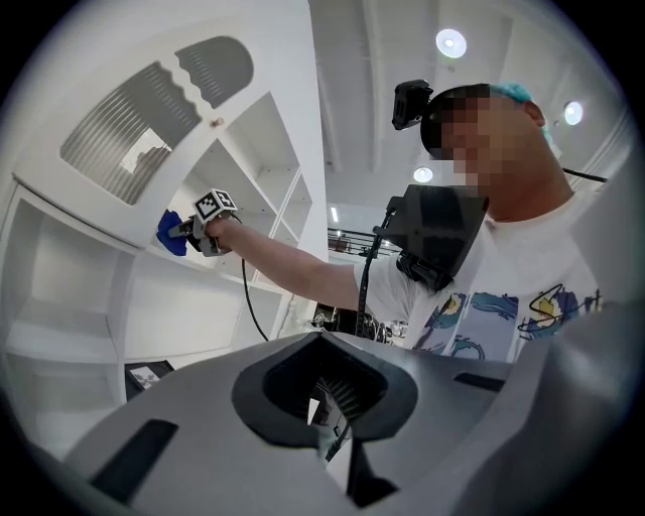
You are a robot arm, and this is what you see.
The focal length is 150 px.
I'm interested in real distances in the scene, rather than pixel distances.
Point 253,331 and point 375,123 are 5.26 metres apart.
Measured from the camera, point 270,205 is 0.59 metres away.
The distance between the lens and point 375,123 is 3.30 metres.
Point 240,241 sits 0.35 metres from the camera.
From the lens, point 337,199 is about 5.55 metres away.
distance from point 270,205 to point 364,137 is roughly 5.10 metres
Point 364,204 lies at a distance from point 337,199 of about 1.04 metres.
